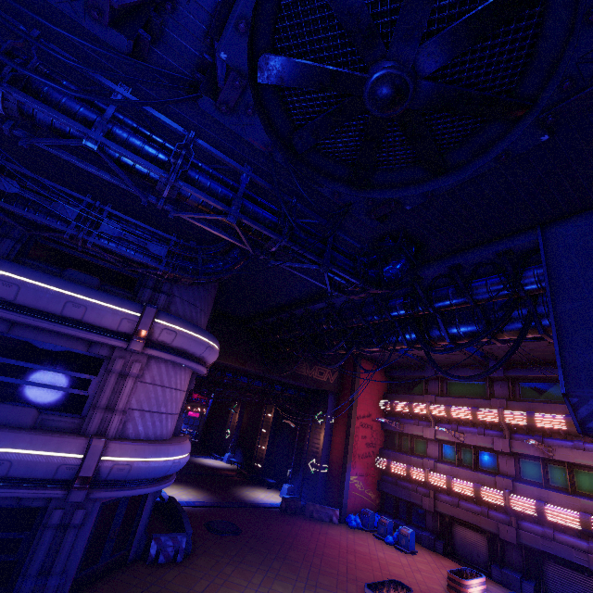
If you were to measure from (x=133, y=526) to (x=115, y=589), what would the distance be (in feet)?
6.71

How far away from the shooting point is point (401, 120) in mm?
5445

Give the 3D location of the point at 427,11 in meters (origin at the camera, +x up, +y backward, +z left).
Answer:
(3.73, -3.88, -1.71)

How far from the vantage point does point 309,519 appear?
21.5 meters

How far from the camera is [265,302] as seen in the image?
18406 mm

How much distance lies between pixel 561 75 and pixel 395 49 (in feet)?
7.63

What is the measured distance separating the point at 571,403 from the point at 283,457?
28038mm

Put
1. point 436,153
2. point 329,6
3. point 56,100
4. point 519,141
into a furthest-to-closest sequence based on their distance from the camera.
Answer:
point 436,153 → point 519,141 → point 56,100 → point 329,6

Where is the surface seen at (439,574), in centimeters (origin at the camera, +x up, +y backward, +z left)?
(-1557, -1664, -803)

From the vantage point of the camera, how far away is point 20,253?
10.3m

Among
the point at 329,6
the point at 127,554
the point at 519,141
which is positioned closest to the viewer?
the point at 329,6

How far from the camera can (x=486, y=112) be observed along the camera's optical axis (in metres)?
4.91

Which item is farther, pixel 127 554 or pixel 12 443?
pixel 127 554

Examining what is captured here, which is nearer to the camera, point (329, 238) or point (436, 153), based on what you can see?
point (436, 153)

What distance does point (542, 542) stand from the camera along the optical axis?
16094 mm

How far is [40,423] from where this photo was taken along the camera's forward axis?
9.57m

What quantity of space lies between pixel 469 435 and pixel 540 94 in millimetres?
22282

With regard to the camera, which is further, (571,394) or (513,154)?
(571,394)

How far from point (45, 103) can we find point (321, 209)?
196 inches

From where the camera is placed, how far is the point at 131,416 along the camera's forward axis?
11.0 metres

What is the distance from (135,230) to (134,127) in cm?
434

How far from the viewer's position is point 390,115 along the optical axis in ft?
16.8

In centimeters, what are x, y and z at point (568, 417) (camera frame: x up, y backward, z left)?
(-677, -1659, -1522)
